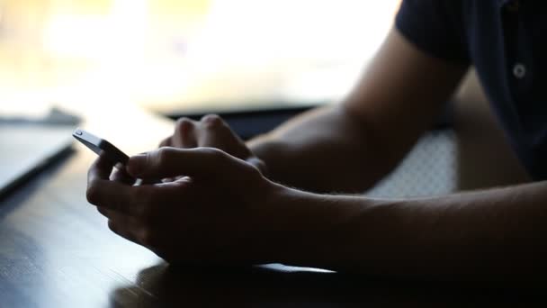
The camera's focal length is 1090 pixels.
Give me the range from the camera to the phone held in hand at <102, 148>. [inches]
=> 36.0 inches
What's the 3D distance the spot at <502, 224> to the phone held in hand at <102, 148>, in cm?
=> 33.8 centimeters
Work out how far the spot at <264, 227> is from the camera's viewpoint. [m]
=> 0.901 meters
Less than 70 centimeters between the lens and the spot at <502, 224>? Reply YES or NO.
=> NO
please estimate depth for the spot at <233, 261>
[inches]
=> 35.6 inches
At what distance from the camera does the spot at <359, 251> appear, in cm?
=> 90.3 centimeters
